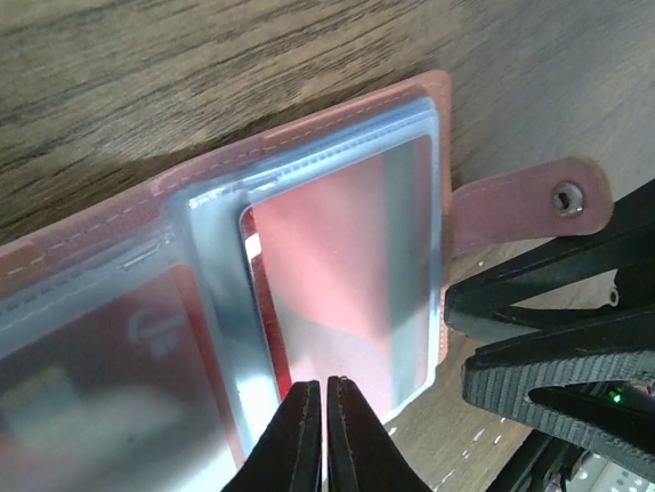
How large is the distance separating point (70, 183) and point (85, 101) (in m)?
0.013

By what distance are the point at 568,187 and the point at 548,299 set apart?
144 mm

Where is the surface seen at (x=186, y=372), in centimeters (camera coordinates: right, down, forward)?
(-2.7, 2.4, 8.5)

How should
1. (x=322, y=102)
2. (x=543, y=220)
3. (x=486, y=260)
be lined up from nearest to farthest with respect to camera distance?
(x=322, y=102)
(x=543, y=220)
(x=486, y=260)

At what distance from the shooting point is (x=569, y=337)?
10.3 cm

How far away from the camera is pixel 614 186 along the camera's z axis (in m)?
0.245

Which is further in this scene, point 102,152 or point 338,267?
point 338,267

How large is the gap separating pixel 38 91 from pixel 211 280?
0.131 feet

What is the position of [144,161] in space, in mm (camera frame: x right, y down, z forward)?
(-31, -14, 75)

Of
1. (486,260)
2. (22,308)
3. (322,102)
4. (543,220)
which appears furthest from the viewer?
(486,260)

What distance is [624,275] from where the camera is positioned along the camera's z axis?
0.448 ft

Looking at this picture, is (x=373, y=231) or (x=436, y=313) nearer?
(x=373, y=231)

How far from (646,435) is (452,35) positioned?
0.368 feet

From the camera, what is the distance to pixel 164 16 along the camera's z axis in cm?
7.0

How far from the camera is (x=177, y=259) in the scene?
3.05 inches

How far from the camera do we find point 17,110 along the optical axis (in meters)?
0.061

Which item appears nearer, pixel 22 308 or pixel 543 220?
pixel 22 308

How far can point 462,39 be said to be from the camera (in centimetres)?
11.9

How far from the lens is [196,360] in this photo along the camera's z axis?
8.6 cm

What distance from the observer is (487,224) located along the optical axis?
129mm

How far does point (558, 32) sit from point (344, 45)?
0.098m

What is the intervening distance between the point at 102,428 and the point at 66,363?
0.015m

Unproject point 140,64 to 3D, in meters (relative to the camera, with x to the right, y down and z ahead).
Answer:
(-0.030, -0.029, 0.070)
